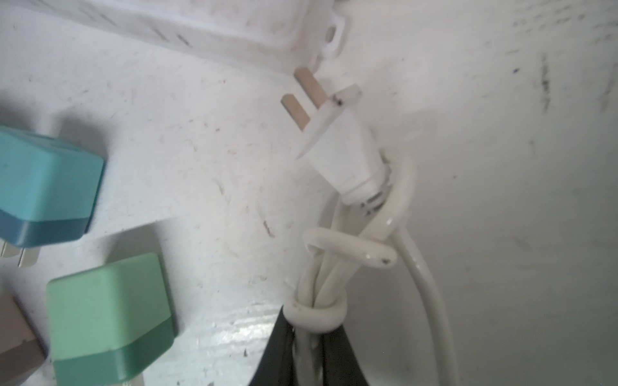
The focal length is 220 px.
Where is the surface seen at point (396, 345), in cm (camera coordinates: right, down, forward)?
(3.8, 6.3, 9.3)

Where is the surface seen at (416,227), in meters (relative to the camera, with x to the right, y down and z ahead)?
(0.046, 0.015, 0.093)

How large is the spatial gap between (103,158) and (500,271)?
19.9cm

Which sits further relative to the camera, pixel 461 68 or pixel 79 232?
pixel 79 232

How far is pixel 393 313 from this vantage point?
0.093 m

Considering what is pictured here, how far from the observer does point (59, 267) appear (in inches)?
4.96

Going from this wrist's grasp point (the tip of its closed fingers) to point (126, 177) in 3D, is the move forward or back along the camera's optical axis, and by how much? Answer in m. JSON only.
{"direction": "forward", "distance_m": 0.023}

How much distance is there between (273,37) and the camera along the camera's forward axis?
7.9 centimetres

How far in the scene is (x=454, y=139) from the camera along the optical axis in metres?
0.091

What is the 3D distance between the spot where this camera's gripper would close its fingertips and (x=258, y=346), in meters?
0.033

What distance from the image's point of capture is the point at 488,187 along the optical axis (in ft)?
0.290

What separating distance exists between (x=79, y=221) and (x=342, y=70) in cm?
15.3

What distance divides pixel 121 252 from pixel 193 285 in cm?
4.6

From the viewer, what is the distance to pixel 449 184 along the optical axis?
0.299 feet

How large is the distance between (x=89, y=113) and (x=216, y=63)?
81 millimetres

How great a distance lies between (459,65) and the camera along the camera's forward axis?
0.091m

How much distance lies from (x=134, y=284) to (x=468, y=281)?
146mm

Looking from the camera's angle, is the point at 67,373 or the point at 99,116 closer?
the point at 67,373

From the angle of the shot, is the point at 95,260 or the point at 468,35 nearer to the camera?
the point at 468,35

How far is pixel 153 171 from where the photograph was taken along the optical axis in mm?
114

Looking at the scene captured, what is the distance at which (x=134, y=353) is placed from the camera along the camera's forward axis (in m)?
0.093

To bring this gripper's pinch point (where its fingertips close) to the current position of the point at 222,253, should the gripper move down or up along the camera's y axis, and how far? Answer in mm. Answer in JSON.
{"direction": "up", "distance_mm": 21}

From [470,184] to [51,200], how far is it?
189 mm

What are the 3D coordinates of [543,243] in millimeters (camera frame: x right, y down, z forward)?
(93, 20, 85)

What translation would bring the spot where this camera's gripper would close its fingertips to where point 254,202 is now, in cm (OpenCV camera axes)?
(-2.5, -4.5, 1.1)
